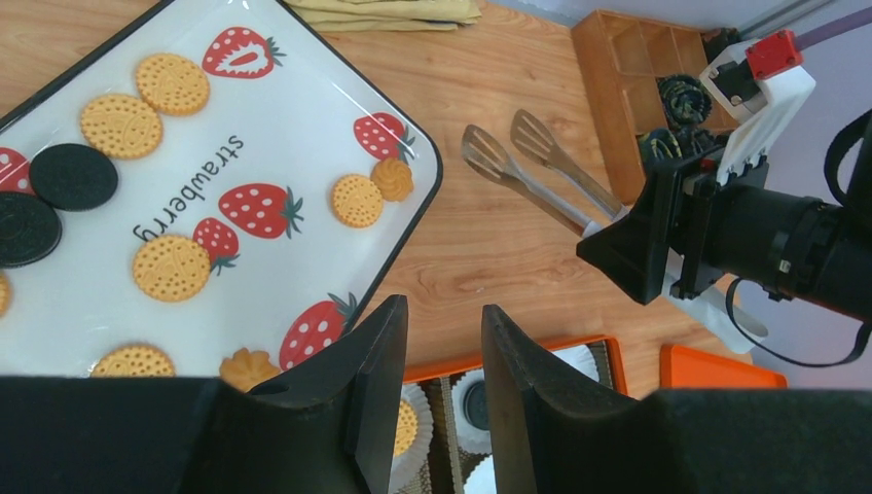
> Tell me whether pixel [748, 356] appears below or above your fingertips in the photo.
below
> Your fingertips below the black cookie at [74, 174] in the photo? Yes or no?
yes
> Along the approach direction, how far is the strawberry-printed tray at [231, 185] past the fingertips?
approximately 18.2 cm
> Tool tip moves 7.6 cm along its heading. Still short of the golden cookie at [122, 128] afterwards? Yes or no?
yes
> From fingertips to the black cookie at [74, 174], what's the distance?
approximately 29.5 cm
